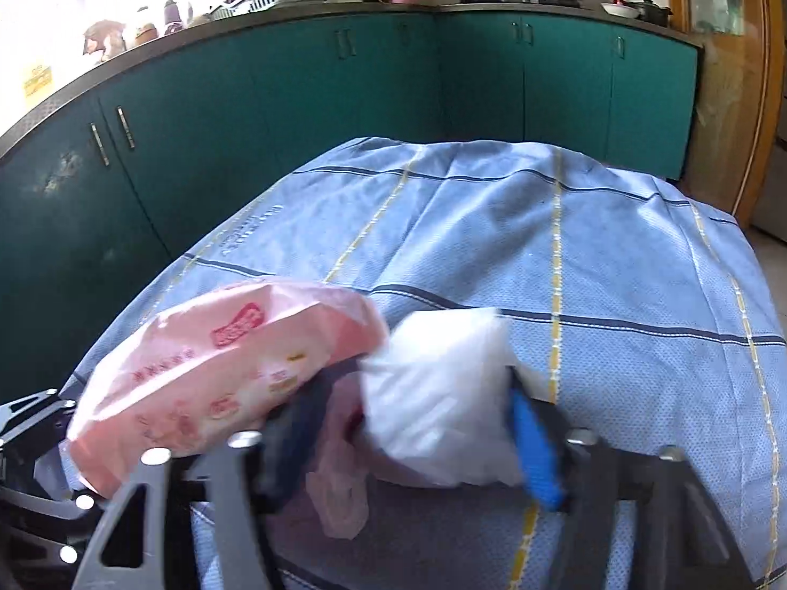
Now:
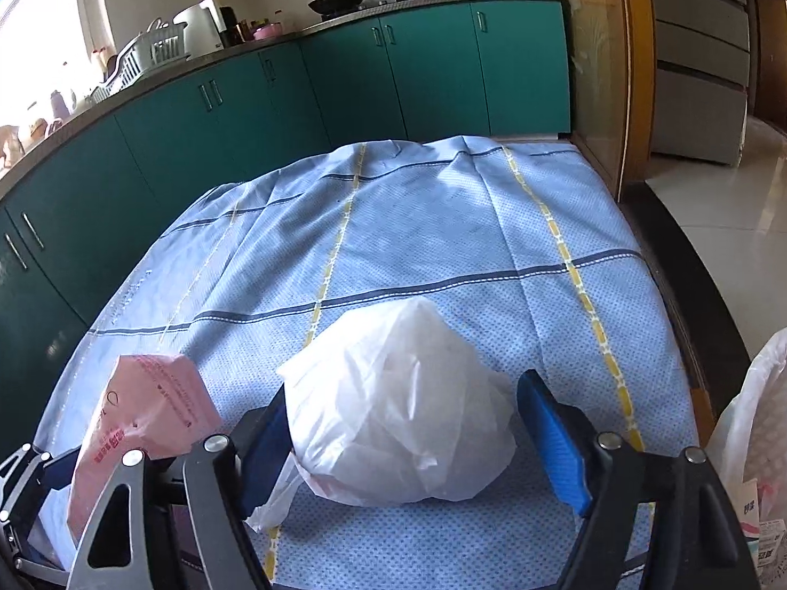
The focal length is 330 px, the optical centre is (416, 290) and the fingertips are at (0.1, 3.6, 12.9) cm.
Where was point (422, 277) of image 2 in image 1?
[653, 318]
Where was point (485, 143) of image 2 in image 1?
[673, 192]
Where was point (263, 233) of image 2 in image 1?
[464, 211]
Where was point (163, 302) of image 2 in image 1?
[309, 251]
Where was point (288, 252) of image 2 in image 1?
[503, 243]
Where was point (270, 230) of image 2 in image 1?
[474, 210]
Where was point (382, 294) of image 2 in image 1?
[624, 326]
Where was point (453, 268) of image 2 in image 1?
[677, 317]
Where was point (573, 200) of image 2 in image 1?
[748, 278]
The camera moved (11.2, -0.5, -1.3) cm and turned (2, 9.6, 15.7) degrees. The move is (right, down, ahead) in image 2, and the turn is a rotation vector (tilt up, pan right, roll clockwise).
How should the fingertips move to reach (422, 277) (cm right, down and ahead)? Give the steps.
In image 1: (653, 318)
Lens distortion: too large to triangulate
Estimated depth ≈ 19.6 cm
Right of the camera = (x - centre x) * depth / focal length = (422 - 416) * 19.6 / 330 = 0.4 cm
Down from the camera = (y - centre y) * depth / focal length = (277 - 290) * 19.6 / 330 = -0.8 cm
From the fingertips = (right, down, depth) - fingertips = (0.4, -0.8, 19.6) - (0.1, 3.6, 12.9) = (0.3, -4.4, 6.7) cm
Between the fingers? no
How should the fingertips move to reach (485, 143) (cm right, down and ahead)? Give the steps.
In image 1: (673, 192)
Lens distortion: too large to triangulate
Estimated depth ≈ 29.8 cm
Right of the camera ≈ 6.9 cm
Down from the camera ≈ -14.5 cm
From the fingertips = (right, down, depth) - fingertips = (6.9, -14.5, 29.8) - (0.1, 3.6, 12.9) = (6.8, -18.1, 16.9) cm
Between the fingers? no
